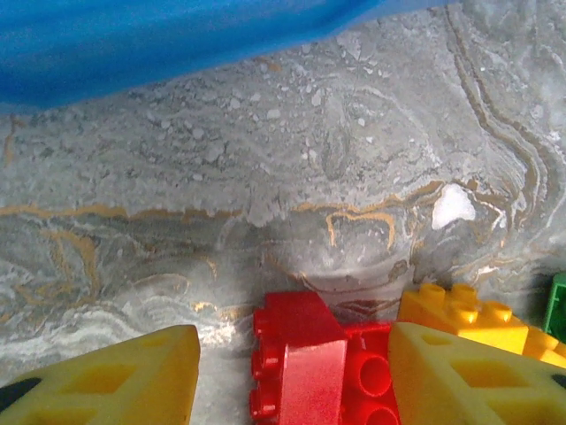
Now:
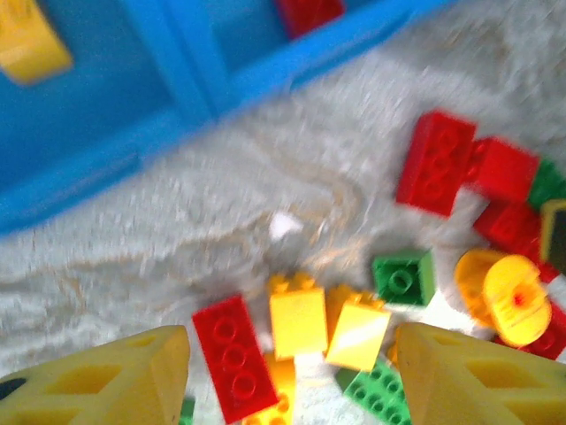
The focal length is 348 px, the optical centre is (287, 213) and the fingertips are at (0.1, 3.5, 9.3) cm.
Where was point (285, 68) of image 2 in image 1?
out of view
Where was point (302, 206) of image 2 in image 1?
[483, 184]
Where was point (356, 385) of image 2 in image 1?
out of view
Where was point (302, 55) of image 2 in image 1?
out of view
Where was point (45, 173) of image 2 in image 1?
out of view
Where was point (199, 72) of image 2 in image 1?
out of view
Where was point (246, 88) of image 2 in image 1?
out of view
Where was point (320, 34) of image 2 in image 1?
out of view
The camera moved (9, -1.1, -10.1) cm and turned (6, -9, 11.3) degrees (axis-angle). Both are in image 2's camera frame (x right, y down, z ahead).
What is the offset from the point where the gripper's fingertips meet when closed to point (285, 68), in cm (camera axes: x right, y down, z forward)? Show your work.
In image 1: out of view, so can't triangulate
Depth ~ 16.8 cm
Right of the camera = (x - centre x) * depth / focal length = (285 - 287) * 16.8 / 348 = -0.1 cm
Down from the camera = (y - centre y) * depth / focal length = (68 - 213) * 16.8 / 348 = -7.0 cm
Offset = (right, down, depth) - fingertips = (-0.1, -7.0, 16.8) - (0.1, 3.5, 9.3) = (-0.2, -10.5, 7.5) cm
Between the fingers? no
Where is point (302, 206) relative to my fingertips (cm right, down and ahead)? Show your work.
In image 1: (483, 184)
Lens distortion: small
Corrected for the turn = (483, 184) rotated by (-6, 9, -11.3) degrees = (553, 172)
Parallax in x = 553 - 302 = 251 px
Pixels from centre = 553 - 287 = 266 px
Depth = (focal length * move right - pixels from centre * move ahead) / parallax = (348 * 9 - 266 * (-10.1)) / 251 = (3132 - (-2686.6)) / 251 = 5818.6 / 251 = 23.2 cm
Right of the camera = (x - centre x) * depth / focal length = (302 - 287) * 23.2 / 348 = 1.0 cm
Down from the camera = (y - centre y) * depth / focal length = (206 - 213) * 23.2 / 348 = -0.5 cm
Offset = (right, down, depth) - fingertips = (1.0, -0.5, 23.2) - (0.1, 3.5, 9.3) = (0.9, -4.0, 13.9) cm
Between the fingers? no
